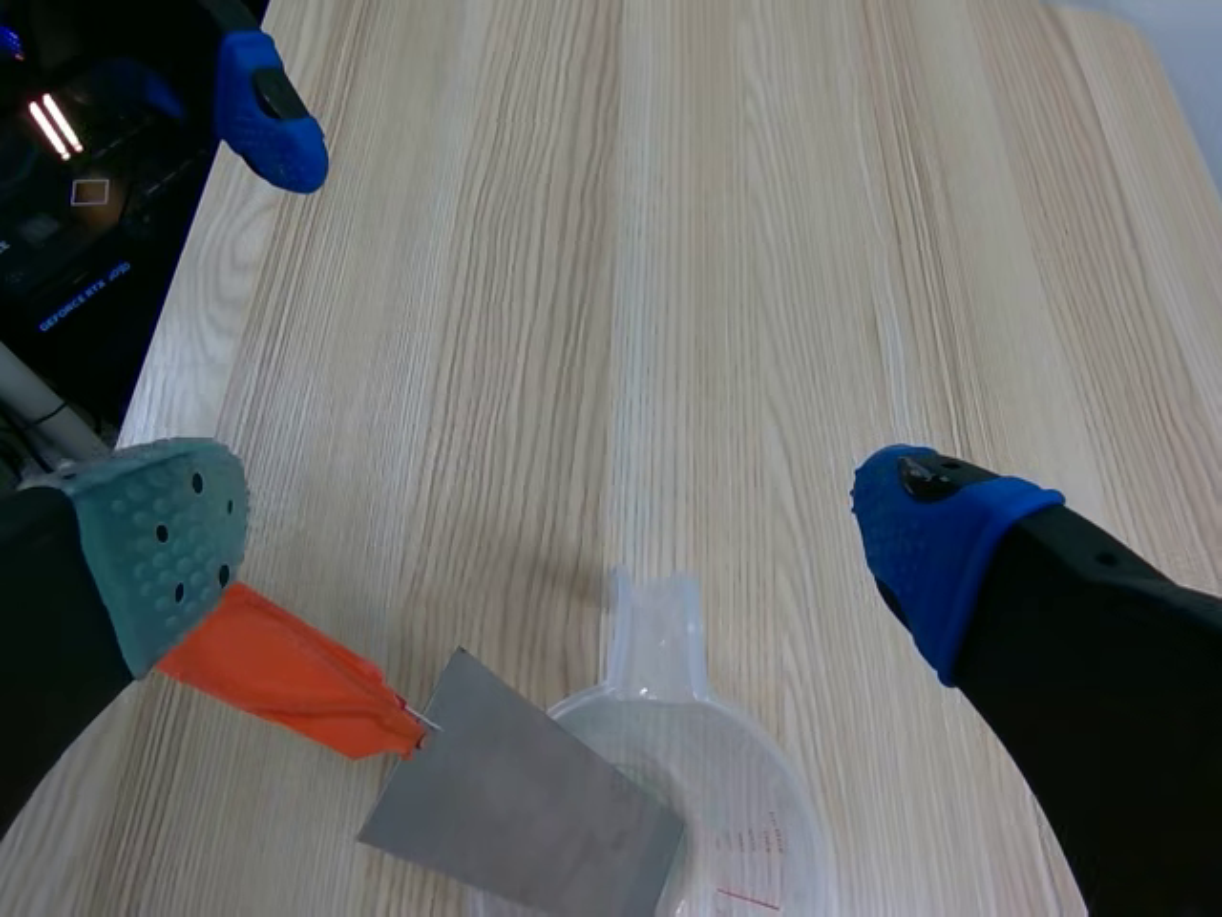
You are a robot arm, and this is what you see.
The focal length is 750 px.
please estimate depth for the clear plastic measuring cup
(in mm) 228
